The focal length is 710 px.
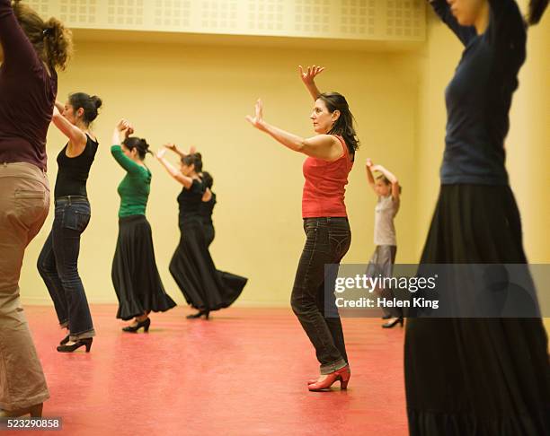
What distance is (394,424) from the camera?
2.71 meters

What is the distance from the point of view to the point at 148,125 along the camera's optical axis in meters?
8.80

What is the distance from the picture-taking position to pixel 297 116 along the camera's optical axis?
888cm

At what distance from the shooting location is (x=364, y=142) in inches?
352

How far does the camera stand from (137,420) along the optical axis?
2.71 meters

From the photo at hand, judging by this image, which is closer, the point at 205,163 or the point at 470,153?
the point at 470,153

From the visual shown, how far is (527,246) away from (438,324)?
2.22m

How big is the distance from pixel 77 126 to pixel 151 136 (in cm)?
461

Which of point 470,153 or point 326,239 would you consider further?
point 326,239

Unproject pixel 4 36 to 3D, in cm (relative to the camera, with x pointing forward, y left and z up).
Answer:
(226, 86, 58)

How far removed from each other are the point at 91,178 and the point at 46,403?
605 cm

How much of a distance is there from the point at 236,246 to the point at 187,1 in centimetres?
294

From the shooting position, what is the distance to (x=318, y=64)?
881cm

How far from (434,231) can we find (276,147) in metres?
6.97

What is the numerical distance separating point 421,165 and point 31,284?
4.92 metres

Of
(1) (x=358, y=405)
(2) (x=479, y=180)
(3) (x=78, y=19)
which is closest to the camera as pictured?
(2) (x=479, y=180)

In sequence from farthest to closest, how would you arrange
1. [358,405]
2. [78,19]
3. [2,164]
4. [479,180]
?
[78,19] → [358,405] → [2,164] → [479,180]

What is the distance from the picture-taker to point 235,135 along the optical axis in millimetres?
8828

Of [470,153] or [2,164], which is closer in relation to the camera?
[470,153]

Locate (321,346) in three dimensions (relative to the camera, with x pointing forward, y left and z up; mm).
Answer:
(3373, -220, -612)

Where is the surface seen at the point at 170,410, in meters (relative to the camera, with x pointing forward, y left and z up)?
(2.90, 0.43, -0.79)

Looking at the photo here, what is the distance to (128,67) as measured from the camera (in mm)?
8766

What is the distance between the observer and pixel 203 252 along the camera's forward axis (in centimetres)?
662
